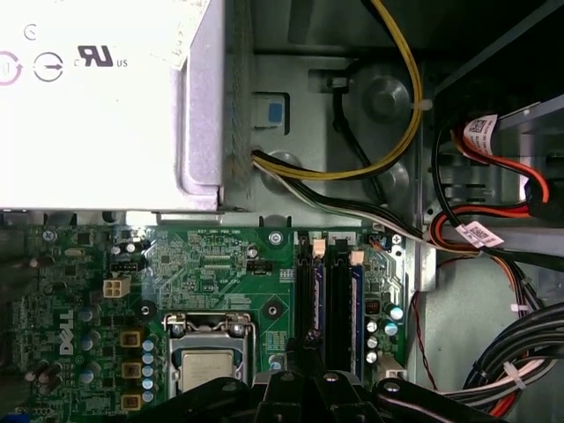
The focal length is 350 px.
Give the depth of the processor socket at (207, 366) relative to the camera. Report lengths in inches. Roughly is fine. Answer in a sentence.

In this image, the depth of the processor socket at (207, 366) is roughly 8 in.

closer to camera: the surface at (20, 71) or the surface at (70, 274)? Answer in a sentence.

Of the surface at (20, 71) and the surface at (70, 274), the lower depth value goes to the surface at (20, 71).

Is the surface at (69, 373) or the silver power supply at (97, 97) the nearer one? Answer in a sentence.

For the surface at (69, 373) versus the silver power supply at (97, 97), closer to the camera is the silver power supply at (97, 97).

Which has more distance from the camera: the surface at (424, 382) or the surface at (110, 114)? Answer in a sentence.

Of the two, the surface at (110, 114) and the surface at (424, 382), the farther is the surface at (424, 382).

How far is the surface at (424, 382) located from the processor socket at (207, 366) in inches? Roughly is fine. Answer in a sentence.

The distance of the surface at (424, 382) from the processor socket at (207, 366) is about 5 in.

